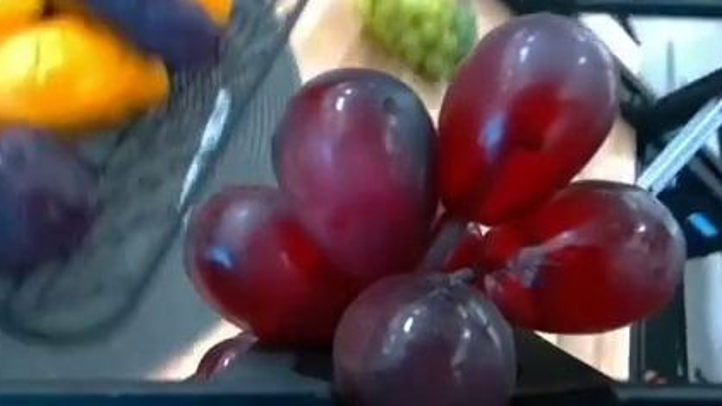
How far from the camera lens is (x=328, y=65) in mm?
424

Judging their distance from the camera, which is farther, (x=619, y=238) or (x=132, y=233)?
(x=132, y=233)

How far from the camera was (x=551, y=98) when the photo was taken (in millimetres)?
77

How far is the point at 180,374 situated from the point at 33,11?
189mm

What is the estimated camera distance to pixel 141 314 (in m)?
0.281

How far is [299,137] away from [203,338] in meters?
0.244

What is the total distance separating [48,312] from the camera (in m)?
0.256

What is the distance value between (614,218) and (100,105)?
239 millimetres

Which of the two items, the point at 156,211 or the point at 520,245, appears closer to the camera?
the point at 520,245

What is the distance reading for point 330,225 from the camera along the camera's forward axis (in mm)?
78

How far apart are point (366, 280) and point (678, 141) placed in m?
0.699

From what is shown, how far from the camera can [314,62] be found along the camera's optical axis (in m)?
0.416

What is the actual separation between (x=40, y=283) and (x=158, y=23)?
0.136 metres

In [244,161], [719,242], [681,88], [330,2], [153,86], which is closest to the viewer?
[153,86]

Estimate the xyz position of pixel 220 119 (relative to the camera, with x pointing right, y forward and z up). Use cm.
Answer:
(-9.0, 34.8, 5.4)

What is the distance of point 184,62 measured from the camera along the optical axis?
27.2cm

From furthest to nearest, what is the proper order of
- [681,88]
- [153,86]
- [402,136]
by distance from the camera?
[681,88], [153,86], [402,136]

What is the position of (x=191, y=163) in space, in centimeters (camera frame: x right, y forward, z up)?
(-10.1, 32.6, 2.4)

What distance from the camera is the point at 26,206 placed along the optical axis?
215mm

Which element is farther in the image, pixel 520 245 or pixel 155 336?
pixel 155 336

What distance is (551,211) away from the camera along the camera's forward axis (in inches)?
3.41

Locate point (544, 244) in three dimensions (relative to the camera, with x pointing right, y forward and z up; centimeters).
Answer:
(2.8, 8.5, -0.6)
